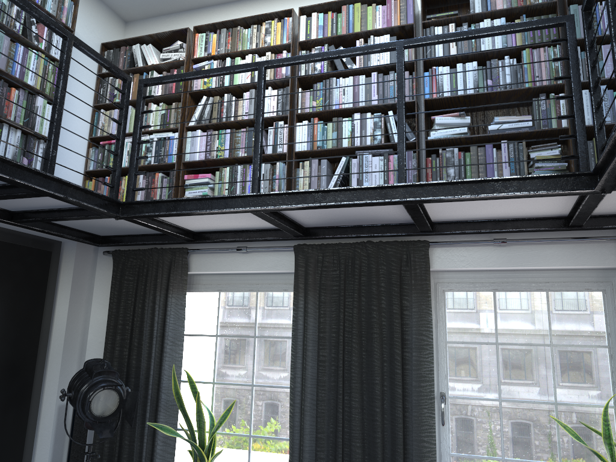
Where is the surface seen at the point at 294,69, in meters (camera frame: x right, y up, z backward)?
(-0.10, 1.04, -3.97)

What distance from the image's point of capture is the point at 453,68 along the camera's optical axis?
366cm

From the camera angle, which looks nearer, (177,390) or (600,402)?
(600,402)

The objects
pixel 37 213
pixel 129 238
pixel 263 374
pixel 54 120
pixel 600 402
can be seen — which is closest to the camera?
pixel 54 120

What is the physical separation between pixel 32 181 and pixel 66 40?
84cm

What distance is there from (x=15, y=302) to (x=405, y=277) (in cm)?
273

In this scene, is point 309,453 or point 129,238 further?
point 129,238

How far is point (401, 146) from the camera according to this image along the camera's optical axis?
2797mm

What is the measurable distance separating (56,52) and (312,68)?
1807mm

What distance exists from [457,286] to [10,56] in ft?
10.6

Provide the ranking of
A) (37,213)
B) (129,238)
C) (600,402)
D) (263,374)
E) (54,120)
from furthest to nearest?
(129,238)
(263,374)
(37,213)
(600,402)
(54,120)

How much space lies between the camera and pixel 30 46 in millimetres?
3536

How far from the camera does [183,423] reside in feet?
13.1

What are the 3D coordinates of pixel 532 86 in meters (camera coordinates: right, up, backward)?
(1.39, 0.76, -3.29)

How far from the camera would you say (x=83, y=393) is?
316 centimetres

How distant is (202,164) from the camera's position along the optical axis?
4036 millimetres

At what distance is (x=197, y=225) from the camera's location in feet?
12.6

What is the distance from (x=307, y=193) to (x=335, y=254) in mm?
859

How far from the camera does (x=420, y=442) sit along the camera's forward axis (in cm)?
318

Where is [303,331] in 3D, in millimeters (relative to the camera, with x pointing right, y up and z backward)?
(-31, -827, -3607)

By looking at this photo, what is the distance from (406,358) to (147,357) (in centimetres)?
188

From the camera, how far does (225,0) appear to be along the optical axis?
456 cm

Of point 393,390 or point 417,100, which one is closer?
point 393,390
